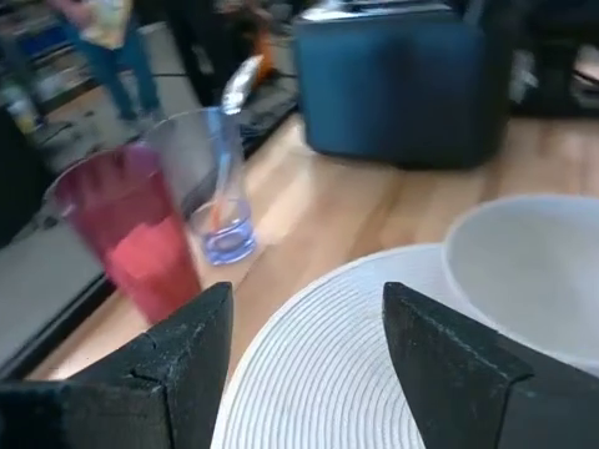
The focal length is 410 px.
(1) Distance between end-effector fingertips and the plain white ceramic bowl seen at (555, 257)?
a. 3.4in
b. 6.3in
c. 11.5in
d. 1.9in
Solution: c.
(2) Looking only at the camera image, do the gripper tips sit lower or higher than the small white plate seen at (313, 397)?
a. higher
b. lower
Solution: a.
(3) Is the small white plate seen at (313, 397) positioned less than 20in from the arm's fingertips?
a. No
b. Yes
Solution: b.
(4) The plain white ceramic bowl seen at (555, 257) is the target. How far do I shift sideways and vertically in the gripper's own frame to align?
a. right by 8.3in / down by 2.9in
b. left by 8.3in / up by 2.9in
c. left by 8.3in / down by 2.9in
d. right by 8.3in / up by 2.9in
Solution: a.
